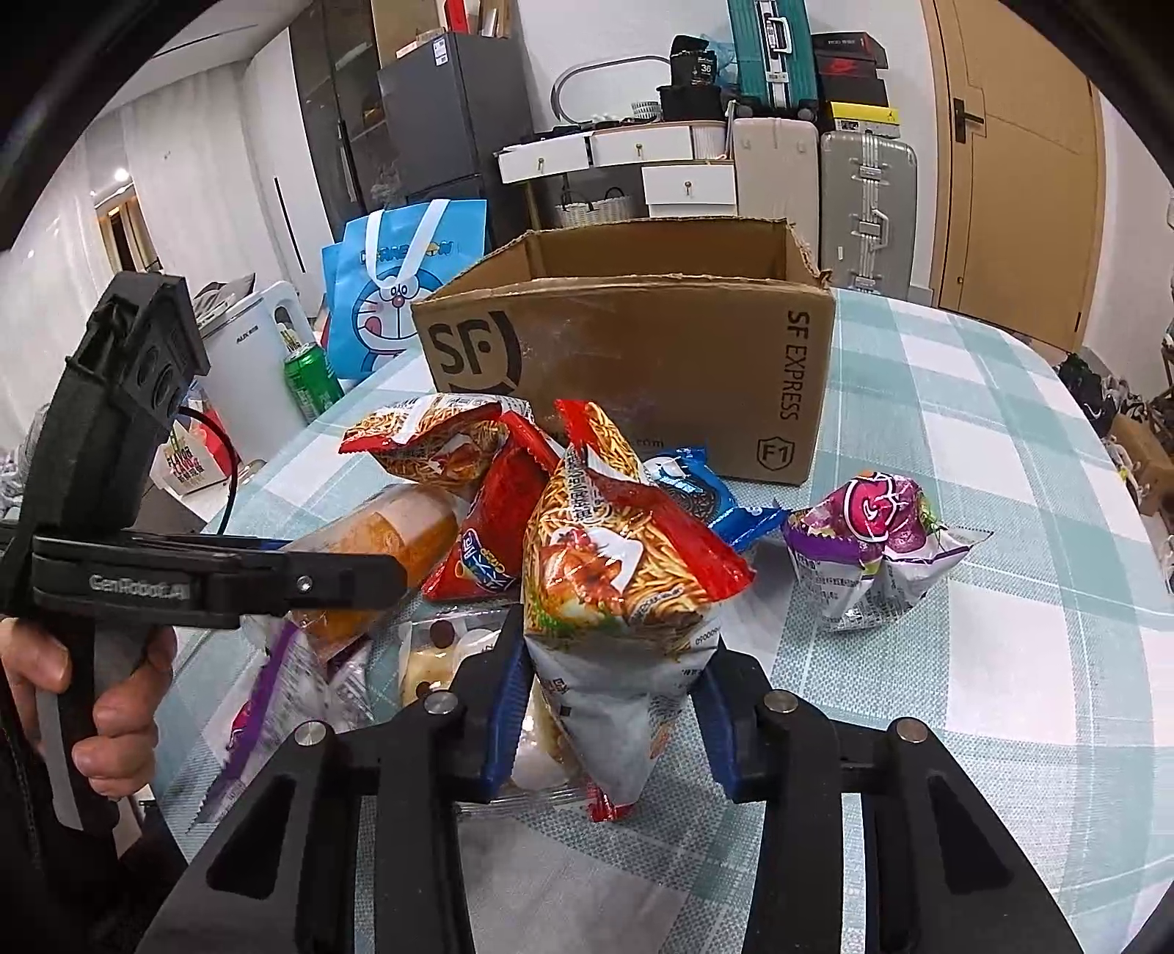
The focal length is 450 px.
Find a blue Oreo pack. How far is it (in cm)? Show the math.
Location: (682, 472)
Edge pixels: (659, 455), (766, 534)
Apparent span = sqrt((766 - 659)^2 + (534 - 455)^2) = 133 px
True span ≈ 6.7 cm
Depth = focal length * true span / apparent span = 450 * 6.7 / 133 = 22.7 cm
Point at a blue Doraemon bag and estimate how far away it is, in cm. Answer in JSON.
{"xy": [393, 256], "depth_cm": 58.1}
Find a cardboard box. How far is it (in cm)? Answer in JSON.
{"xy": [695, 329], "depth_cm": 20.3}
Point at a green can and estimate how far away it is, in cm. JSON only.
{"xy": [312, 379], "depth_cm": 57.3}
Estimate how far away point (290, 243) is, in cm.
264.5
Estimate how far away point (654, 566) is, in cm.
8.6
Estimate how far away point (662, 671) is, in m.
0.092
